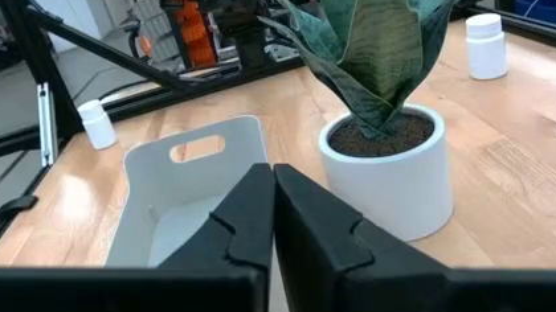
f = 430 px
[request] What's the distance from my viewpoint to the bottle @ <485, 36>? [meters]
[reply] About 0.487m from the camera.
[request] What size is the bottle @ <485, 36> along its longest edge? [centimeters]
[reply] 7.5cm or so.
